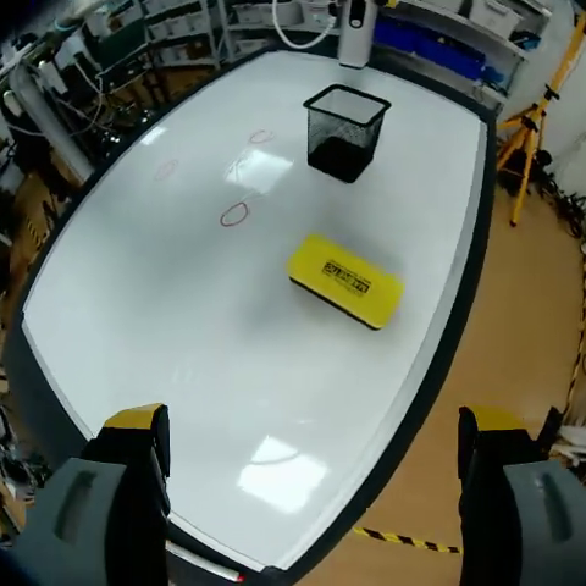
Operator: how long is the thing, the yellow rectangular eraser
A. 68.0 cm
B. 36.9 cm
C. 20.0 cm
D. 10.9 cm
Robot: D
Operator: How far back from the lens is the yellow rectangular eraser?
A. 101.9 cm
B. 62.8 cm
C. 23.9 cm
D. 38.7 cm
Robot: C
